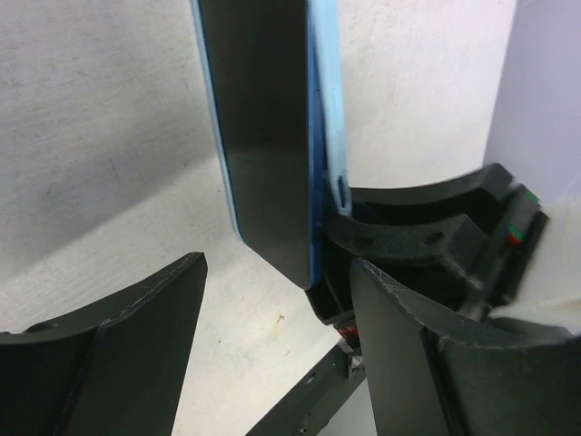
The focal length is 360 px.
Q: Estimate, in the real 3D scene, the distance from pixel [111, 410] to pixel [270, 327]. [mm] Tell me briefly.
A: Straight-line distance, pixel [111, 410] to pixel [270, 327]: 224 millimeters.
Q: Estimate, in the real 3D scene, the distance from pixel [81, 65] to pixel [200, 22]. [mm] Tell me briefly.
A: Straight-line distance, pixel [81, 65] to pixel [200, 22]: 58 millimeters.
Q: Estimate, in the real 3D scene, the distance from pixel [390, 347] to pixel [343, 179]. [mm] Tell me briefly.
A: Straight-line distance, pixel [390, 347] to pixel [343, 179]: 88 millimeters.
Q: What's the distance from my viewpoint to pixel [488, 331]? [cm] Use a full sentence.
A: From where the picture was taken, pixel [488, 331] is about 7.4 centimeters away.
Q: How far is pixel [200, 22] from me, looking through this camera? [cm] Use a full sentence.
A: Along the camera's viewing axis, pixel [200, 22] is 16.6 centimeters out.
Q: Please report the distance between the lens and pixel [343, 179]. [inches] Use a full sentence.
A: The camera is separated from pixel [343, 179] by 6.4 inches.
